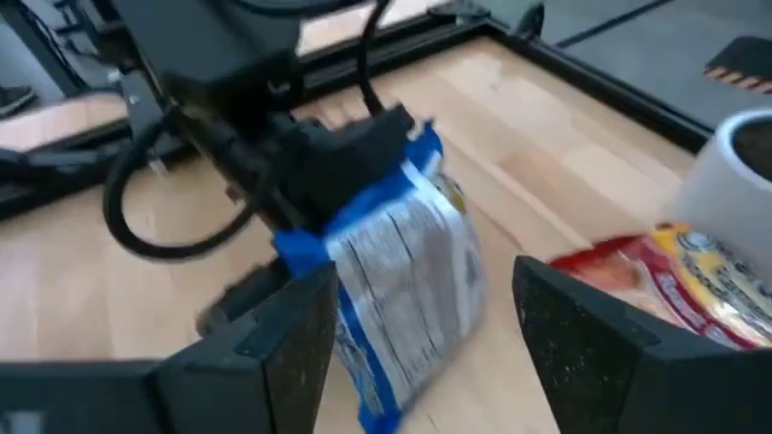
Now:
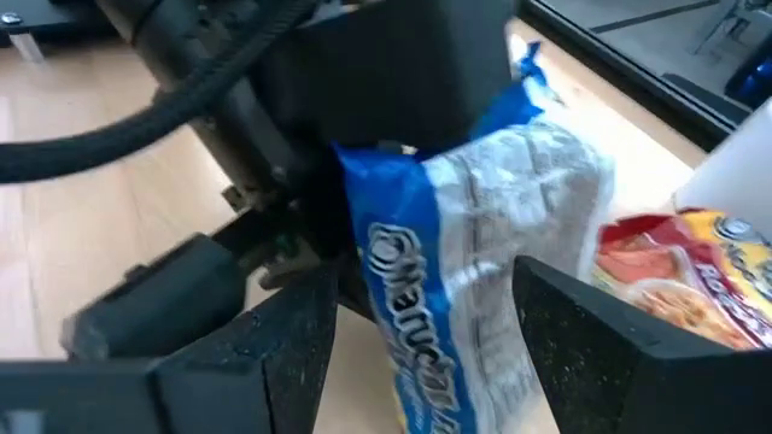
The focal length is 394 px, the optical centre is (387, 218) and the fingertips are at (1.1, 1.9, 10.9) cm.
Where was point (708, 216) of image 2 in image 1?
[671, 232]
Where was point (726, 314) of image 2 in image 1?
[677, 314]
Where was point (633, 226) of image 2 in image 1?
[607, 246]
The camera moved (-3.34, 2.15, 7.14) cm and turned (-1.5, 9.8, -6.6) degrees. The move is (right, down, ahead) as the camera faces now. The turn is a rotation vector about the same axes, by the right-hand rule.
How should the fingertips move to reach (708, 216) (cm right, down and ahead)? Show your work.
Same point in image 1: (671, 232)
Lens distortion: small
Corrected for the turn = (671, 232) rotated by (1.5, -9.8, 6.6) degrees = (576, 247)
Disparity in x = 576 - 708 = -132 px
Pixels from centre = 576 - 387 = 189 px
Depth = (focal length · move right - pixels from centre · move ahead) / disparity = (394 · (-3.34) - 189 · 7.14) / (-132) = (-1315.96 - 1349.46) / (-132) = -2665.42 / (-132) = 20.2 cm
Right of the camera ≈ 16.7 cm
Down from the camera ≈ -0.1 cm
Offset = (right, down, depth) - fingertips = (16.7, -0.1, 20.2) - (1.1, 1.9, 10.9) = (15.6, -2.0, 9.3) cm
Between the fingers? no
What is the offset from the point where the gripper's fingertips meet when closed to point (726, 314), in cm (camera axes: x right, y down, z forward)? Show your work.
Same point in image 1: (677, 314)
Lens distortion: small
Corrected for the turn = (677, 314) rotated by (1.5, -9.8, 6.6) degrees = (572, 320)
Disparity in x = 572 - 726 = -154 px
Pixels from centre = 572 - 387 = 185 px
Depth = (focal length · move right - pixels from centre · move ahead) / disparity = (394 · (-3.34) - 185 · 7.14) / (-154) = (-1315.96 - 1320.9) / (-154) = -2636.86 / (-154) = 17.1 cm
Right of the camera ≈ 15.0 cm
Down from the camera ≈ 4.2 cm
Offset = (right, down, depth) - fingertips = (15.0, 4.2, 17.1) - (1.1, 1.9, 10.9) = (13.9, 2.3, 6.2) cm
Between the fingers? no
